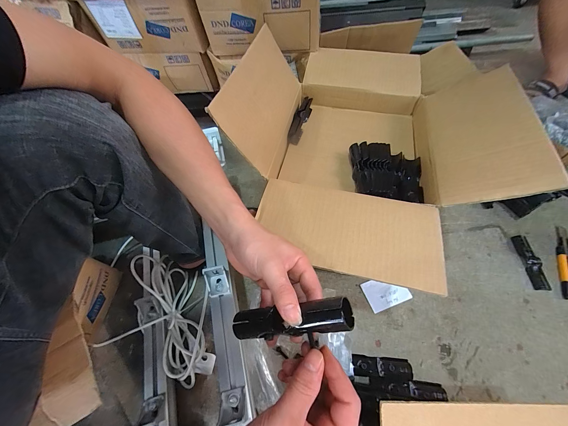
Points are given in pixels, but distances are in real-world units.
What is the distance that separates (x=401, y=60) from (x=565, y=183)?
1.466 ft

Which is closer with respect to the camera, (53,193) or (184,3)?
(53,193)

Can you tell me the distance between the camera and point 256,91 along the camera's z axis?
40.9cm

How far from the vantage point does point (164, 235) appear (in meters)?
0.398

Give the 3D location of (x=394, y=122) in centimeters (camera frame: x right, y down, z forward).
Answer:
(25.5, -21.0, 57.7)

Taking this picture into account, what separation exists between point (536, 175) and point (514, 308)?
38.0cm

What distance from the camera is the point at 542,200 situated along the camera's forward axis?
0.671 m

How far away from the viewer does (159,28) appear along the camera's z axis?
2.019ft

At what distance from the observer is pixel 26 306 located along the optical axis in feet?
1.098

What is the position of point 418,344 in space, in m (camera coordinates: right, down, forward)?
(0.279, 0.273, 0.516)

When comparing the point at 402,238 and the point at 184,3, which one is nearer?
the point at 402,238

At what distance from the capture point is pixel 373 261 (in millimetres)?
328

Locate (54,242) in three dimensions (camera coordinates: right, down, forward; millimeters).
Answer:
(-281, 37, 305)

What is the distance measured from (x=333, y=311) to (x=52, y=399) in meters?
0.507

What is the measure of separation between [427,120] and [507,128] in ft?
0.522

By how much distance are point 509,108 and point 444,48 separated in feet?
1.679

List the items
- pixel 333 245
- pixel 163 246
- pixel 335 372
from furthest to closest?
pixel 163 246, pixel 333 245, pixel 335 372

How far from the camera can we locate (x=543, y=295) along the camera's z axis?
55.0cm

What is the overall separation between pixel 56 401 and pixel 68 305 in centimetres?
14.7

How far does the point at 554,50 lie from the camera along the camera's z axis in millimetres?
754

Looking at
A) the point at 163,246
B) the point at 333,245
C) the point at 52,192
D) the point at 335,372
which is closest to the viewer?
the point at 335,372

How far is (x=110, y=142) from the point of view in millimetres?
256

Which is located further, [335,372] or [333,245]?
[333,245]
